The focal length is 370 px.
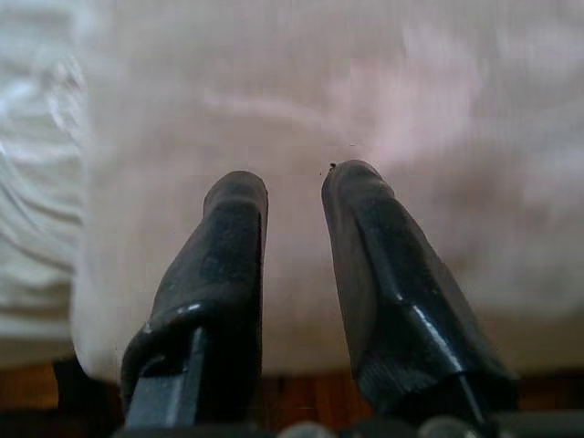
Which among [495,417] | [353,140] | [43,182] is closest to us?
[495,417]

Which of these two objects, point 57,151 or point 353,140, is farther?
point 57,151

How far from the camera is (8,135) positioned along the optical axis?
244mm

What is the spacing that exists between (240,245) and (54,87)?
0.26 m

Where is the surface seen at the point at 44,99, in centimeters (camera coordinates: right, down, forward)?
(-16.8, -7.9, 24.4)

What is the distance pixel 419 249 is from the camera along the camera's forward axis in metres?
0.06

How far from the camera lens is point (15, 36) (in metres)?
0.25

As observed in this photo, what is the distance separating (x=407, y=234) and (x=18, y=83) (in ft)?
0.96

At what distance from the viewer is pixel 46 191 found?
0.787 feet

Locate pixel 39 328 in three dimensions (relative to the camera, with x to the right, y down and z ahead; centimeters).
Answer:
(-17.4, 7.8, 24.9)

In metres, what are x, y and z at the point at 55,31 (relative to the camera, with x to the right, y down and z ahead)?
(-0.163, -0.127, 0.248)

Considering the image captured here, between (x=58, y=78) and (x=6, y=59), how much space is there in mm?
42

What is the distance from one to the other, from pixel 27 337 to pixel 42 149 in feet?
0.43

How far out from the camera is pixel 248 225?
0.07 meters

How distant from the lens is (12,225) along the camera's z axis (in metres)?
0.24

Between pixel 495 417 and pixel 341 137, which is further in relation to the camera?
pixel 341 137

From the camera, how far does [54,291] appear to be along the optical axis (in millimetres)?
239

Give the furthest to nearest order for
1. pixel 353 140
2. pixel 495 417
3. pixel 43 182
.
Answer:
pixel 43 182
pixel 353 140
pixel 495 417

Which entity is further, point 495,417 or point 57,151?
point 57,151

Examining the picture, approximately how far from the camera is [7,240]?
0.24 meters

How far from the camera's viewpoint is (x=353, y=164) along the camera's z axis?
0.372 ft

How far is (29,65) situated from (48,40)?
2.1 centimetres

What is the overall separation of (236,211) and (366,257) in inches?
1.01
